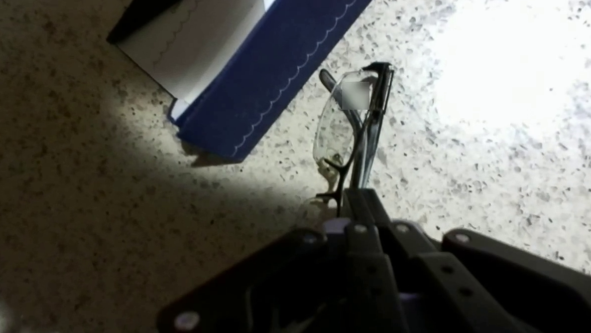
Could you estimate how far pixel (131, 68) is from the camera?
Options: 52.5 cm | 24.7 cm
24.7 cm

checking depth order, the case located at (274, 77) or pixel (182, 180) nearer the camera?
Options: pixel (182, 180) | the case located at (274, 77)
the case located at (274, 77)

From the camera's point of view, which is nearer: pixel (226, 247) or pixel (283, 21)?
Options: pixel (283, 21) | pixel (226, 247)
pixel (283, 21)

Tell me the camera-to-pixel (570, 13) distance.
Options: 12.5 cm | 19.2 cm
19.2 cm

